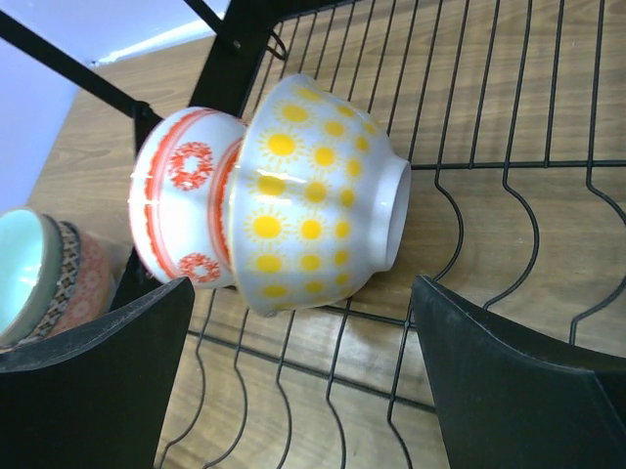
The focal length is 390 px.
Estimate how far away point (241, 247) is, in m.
0.151
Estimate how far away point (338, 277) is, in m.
0.163
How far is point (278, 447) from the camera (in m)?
0.234
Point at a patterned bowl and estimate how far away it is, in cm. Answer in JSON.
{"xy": [323, 185], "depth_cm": 14.8}
